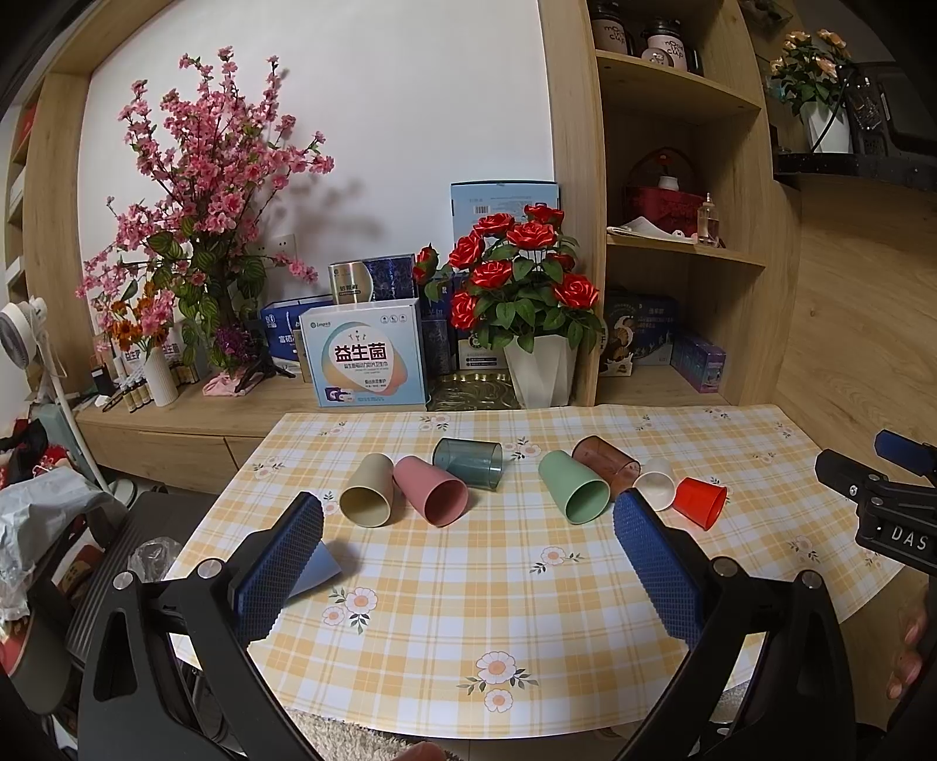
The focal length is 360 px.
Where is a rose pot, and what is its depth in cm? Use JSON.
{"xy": [541, 376], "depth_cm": 72.5}
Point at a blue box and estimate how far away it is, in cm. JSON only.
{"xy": [362, 350], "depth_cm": 78.8}
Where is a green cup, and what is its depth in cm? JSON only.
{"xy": [557, 471], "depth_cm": 48.4}
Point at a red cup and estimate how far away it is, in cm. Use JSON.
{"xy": [697, 500], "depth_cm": 40.7}
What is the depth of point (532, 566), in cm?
40.1
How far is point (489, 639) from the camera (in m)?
0.31
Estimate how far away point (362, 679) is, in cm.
26.7
